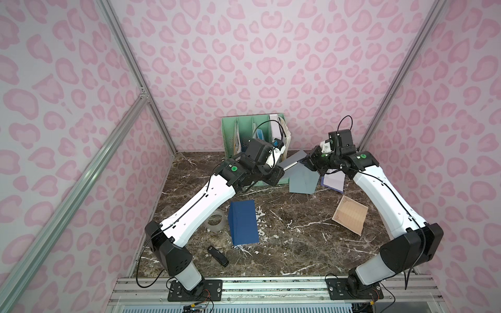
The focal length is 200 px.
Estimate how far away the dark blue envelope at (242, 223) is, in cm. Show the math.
Edges: (229, 225), (256, 221)
Actual size ≈ 12.7 cm
Apparent size = √((256 − 229)² + (225 − 221)²) = 27 px
Depth = focal length × actual size / apparent size = 200 × 12.7 / 27 = 94.1 cm
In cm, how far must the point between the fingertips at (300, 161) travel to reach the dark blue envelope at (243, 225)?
40.6
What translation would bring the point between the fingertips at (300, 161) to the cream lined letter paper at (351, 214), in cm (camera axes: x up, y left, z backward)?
-25.6, -28.3, -16.1
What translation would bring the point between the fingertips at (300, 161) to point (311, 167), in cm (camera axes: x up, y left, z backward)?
-2.3, -2.1, 7.8
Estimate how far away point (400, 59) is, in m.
0.863
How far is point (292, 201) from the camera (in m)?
1.000
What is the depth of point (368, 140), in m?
1.181
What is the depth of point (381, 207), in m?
0.485
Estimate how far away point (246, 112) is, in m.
1.077
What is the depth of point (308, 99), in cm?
101.7
